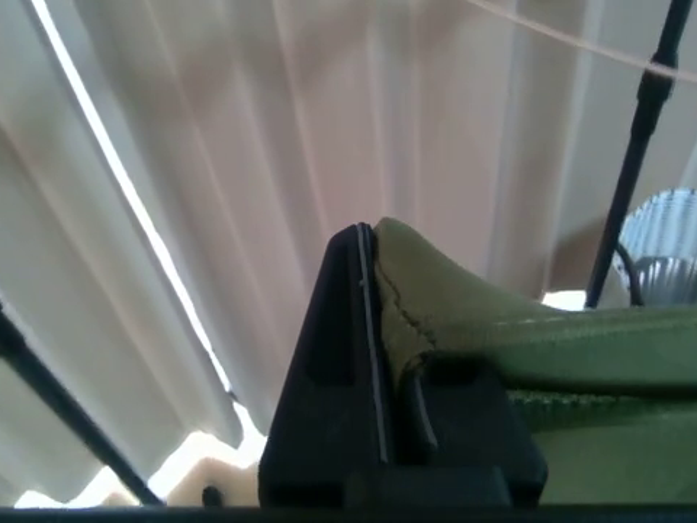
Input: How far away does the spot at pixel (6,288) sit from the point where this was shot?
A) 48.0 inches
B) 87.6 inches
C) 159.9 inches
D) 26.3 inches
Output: D
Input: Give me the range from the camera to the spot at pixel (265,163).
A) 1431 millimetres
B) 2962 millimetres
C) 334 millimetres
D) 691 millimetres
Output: D
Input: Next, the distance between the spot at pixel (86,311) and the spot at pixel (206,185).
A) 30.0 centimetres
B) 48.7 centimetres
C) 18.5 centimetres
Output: A
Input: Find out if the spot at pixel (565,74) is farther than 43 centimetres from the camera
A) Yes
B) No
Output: A
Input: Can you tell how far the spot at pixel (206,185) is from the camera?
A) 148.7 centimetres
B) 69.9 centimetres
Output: B
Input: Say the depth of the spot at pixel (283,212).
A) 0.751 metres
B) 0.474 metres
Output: A
